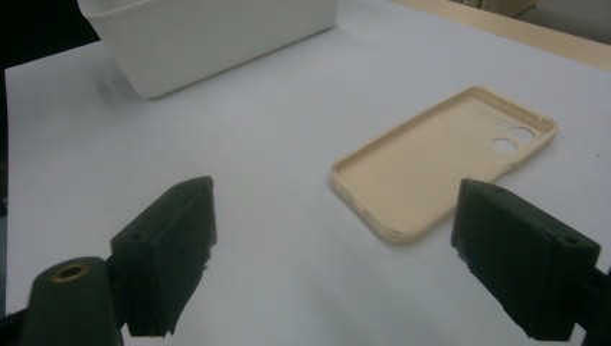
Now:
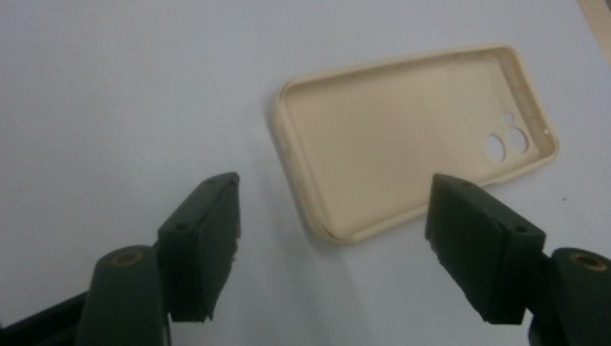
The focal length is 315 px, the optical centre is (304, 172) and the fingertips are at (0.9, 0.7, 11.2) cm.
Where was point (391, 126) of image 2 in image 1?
[413, 162]
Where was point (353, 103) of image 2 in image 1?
[382, 159]
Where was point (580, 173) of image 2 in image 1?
[602, 133]
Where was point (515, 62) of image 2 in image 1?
[486, 92]
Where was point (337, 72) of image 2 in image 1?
[362, 146]
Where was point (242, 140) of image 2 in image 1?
[321, 205]
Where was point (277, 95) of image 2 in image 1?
[331, 173]
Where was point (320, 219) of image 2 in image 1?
[386, 225]
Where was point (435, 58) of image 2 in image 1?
[426, 115]
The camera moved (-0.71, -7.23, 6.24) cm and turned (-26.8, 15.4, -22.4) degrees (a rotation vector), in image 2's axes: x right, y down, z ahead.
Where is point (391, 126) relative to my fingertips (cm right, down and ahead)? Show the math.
Same point in image 1: (413, 162)
Lens distortion: small
Without the rotation = (413, 162) rotated by (26.8, -15.4, 22.4) degrees = (356, 39)
Disparity in y = 39 - 126 = -87 px
Pixels from centre = 39 - 172 = -133 px
Depth = (focal length * move down - pixels from centre * move ahead) / disparity = (315 * (-7.23) - (-133) * 6.24) / (-87) = (-2277.45 - (-829.92)) / (-87) = -1447.53 / (-87) = 16.6 cm
Right of the camera = (x - centre x) * depth / focal length = (391 - 304) * 16.6 / 315 = 4.6 cm
Down from the camera = (y - centre y) * depth / focal length = (126 - 172) * 16.6 / 315 = -2.4 cm
Offset = (right, down, depth) - fingertips = (4.6, -2.4, 16.6) - (0.9, 0.7, 11.2) = (3.7, -3.1, 5.4) cm
Between the fingers? no
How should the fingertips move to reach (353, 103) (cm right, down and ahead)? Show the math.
Same point in image 1: (382, 159)
Lens distortion: small
Without the rotation = (382, 159) rotated by (26.8, -15.4, 22.4) degrees = (330, 21)
Disparity in y = 21 - 103 = -82 px
Pixels from centre = 21 - 172 = -151 px
Depth = (focal length * move down - pixels from centre * move ahead) / disparity = (315 * (-7.23) - (-151) * 6.24) / (-82) = (-2277.45 - (-942.24)) / (-82) = -1335.21 / (-82) = 16.3 cm
Right of the camera = (x - centre x) * depth / focal length = (353 - 304) * 16.3 / 315 = 2.5 cm
Down from the camera = (y - centre y) * depth / focal length = (103 - 172) * 16.3 / 315 = -3.6 cm
Offset = (right, down, depth) - fingertips = (2.5, -3.6, 16.3) - (0.9, 0.7, 11.2) = (1.6, -4.3, 5.1) cm
Between the fingers? no
